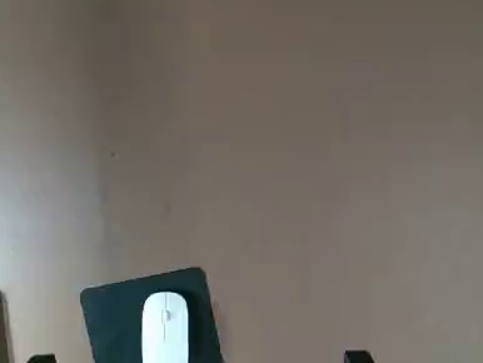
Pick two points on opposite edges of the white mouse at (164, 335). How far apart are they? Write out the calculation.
Actual size ≈ 5.7 cm
Edge pixels: (142, 335), (188, 335)
Size in pixels = 188 - 142 = 46 px
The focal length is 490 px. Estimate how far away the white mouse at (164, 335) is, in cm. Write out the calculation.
Depth = focal length · actual size / size in pixels = 490 · 5.7 / 46 = 60.7 cm
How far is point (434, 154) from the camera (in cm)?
60.6
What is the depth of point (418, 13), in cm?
59.3
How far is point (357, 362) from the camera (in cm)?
12.8
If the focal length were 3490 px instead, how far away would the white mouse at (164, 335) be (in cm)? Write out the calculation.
Depth = focal length · actual size / size in pixels = 3490 · 5.7 / 46 = 432.5 cm
